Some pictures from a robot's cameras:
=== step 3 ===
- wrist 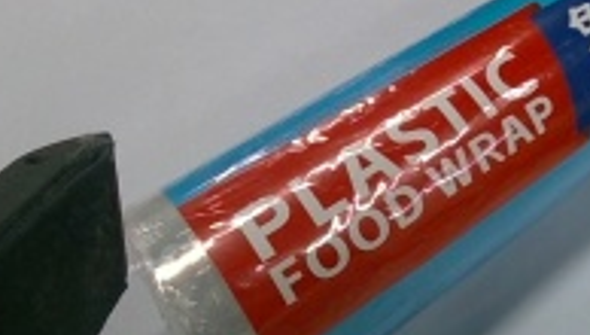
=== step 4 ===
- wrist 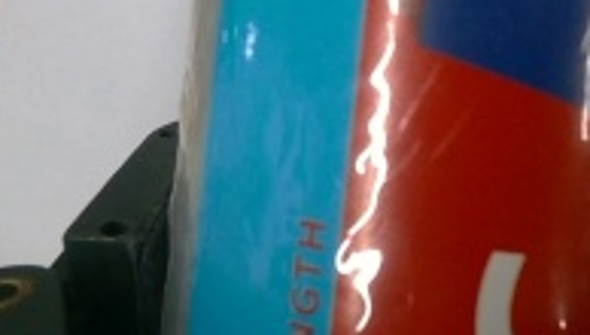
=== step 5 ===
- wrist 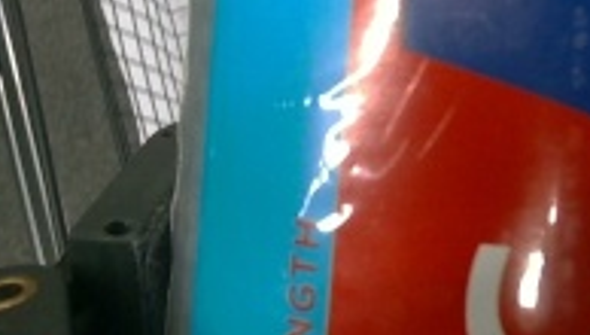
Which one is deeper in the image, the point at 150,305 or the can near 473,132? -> the point at 150,305
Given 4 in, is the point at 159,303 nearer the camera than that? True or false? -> true
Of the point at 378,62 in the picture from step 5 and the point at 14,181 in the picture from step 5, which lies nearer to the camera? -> the point at 378,62 in the picture from step 5
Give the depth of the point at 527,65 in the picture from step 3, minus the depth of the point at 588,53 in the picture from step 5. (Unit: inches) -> 4.3 in
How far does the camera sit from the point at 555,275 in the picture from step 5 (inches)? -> 2.1 in
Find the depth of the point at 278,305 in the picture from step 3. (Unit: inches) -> 5.4 in
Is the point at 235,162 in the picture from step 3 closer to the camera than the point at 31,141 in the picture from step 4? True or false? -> true
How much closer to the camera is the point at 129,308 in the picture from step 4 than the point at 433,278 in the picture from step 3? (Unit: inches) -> 3.1 in
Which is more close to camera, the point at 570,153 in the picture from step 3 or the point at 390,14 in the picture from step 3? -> the point at 570,153 in the picture from step 3
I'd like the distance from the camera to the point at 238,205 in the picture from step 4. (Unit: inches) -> 2.4 in
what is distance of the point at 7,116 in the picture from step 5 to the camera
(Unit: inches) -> 51.7 in
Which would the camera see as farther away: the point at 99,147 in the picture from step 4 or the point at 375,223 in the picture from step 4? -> the point at 99,147 in the picture from step 4
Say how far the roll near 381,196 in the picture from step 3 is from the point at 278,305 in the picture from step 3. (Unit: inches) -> 1.3 in
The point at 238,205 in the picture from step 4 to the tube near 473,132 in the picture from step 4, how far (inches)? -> 0.9 in
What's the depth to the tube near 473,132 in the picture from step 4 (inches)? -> 2.1 in
